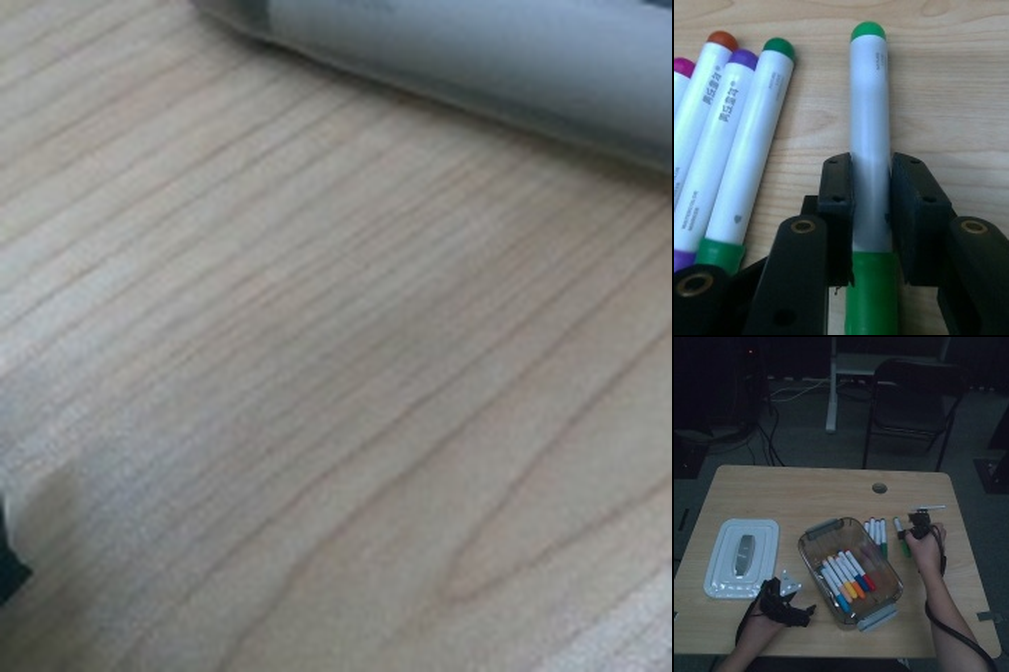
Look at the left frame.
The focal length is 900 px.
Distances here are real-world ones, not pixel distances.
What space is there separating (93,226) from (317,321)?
0.03 metres

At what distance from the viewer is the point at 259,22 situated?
0.394 feet

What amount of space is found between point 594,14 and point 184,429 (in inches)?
2.68

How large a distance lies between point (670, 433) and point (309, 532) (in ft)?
0.14

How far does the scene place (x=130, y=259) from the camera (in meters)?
0.11

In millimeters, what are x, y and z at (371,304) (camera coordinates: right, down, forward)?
(4, -4, 111)

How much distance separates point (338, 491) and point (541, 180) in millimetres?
50

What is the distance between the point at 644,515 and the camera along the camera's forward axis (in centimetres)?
9.9

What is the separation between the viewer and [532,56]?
4.26 inches

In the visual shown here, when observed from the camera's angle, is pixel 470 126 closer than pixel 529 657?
No

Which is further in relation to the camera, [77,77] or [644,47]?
[77,77]

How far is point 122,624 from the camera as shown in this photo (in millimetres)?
94

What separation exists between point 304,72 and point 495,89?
29mm

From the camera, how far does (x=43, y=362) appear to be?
4.24 inches

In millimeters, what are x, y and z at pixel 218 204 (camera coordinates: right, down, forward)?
(-15, -17, 118)

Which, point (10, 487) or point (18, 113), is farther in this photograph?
point (18, 113)

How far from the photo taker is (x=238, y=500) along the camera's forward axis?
0.328 ft

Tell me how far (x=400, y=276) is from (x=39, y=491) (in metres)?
0.05

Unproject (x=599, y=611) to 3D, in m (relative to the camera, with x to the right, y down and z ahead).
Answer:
(0.028, 0.029, 0.094)

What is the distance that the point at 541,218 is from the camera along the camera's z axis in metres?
0.12

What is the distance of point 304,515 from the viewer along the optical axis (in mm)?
99
